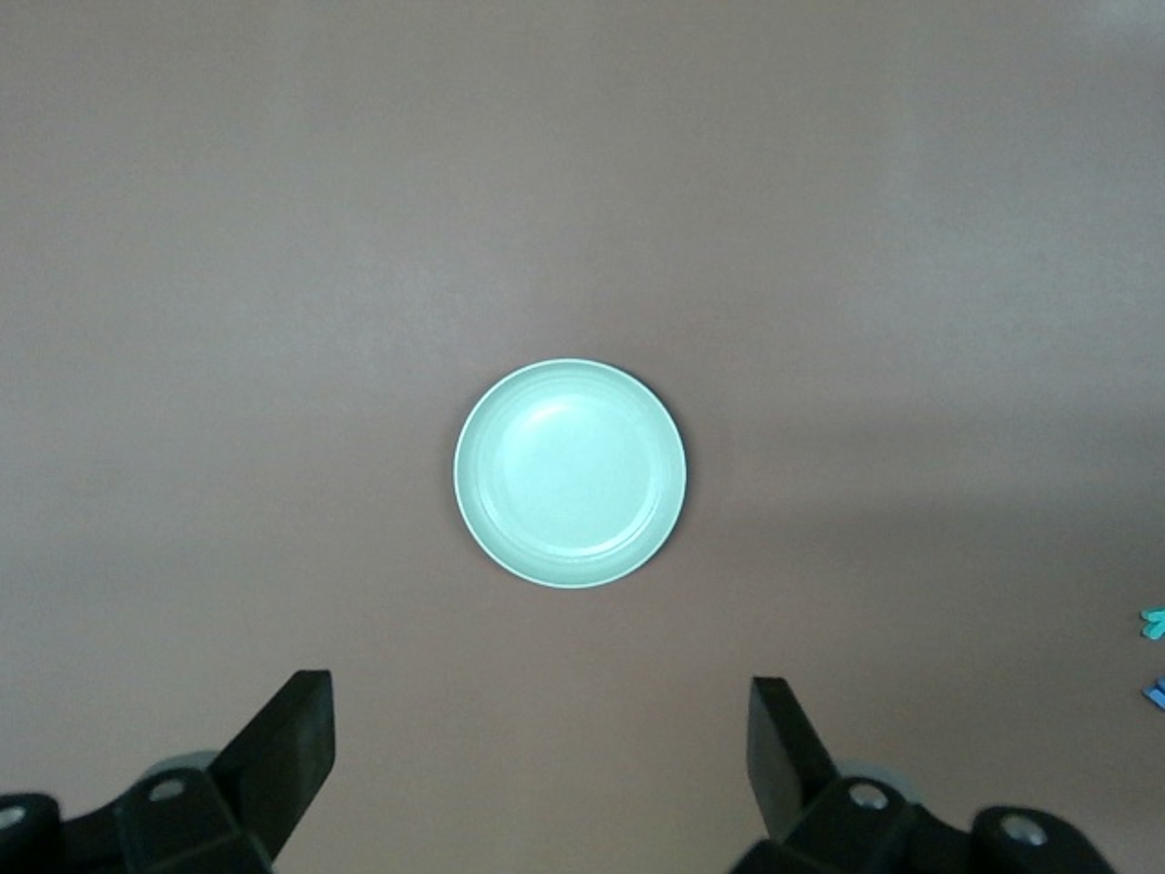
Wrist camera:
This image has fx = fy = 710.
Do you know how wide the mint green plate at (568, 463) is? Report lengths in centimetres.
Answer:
20.1 centimetres
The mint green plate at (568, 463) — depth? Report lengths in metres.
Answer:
0.631 metres
